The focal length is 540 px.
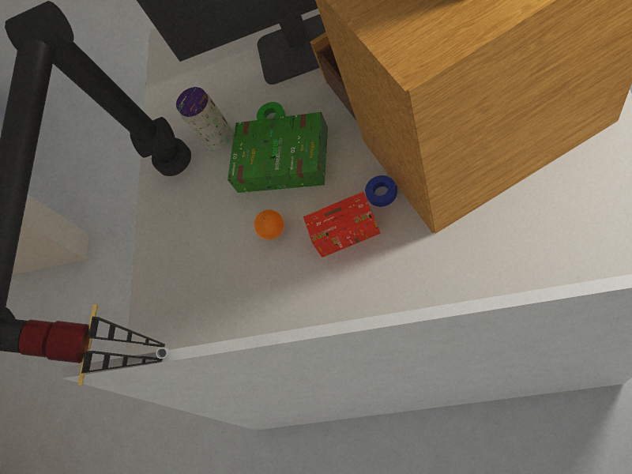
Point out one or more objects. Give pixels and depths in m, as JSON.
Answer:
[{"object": "monitor", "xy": [238, 20], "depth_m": 1.270}, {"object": "box", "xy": [341, 224], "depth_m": 1.060}]

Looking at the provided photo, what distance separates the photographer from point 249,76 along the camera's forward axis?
1.397 meters

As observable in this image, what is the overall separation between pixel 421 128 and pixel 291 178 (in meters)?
0.457

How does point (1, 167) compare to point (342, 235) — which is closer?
point (1, 167)

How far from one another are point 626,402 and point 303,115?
122.6 centimetres

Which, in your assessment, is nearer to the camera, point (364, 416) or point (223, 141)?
point (223, 141)

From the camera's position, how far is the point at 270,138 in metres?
1.215

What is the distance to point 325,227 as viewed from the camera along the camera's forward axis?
3.502ft

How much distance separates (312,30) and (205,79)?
0.309 m

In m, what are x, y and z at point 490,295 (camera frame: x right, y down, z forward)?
(0.323, 0.107, 1.001)

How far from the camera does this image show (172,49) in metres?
1.302

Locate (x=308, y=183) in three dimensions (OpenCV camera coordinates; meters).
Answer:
(-0.017, -0.117, 1.195)

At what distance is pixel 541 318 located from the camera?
885mm

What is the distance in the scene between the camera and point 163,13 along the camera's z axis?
1.212 m

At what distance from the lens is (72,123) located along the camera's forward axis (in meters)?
2.676

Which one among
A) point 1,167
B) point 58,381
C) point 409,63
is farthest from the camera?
point 58,381

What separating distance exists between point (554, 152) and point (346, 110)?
18.39 inches

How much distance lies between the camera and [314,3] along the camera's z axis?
127.0 cm
